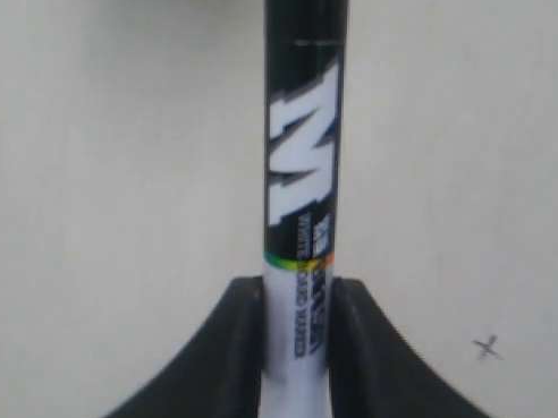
Could you work out the distance between the surface at (484, 93) and the surface at (299, 97) in mm? A rough figure will do. Just the number.
Answer:
83
Distance of the surface at (299, 97) from the lens in mm? A rough figure will do. Just the number.
Answer:
83
Which object lies further away from the lens, the surface at (423, 82) or the surface at (351, 330)?
Answer:
surface at (423, 82)
How far back is the surface at (127, 27) relative to the surface at (315, 363), as seen by the camera in mm? A rough figure will do. Just the number.
Answer:
65
How far into the scene is the surface at (391, 71), counting from the camera in mm? A rough figure will do. Just the number.
Answer:
152
the depth at the surface at (484, 93) in mm? A rough figure will do. Just the number.
Answer:
146
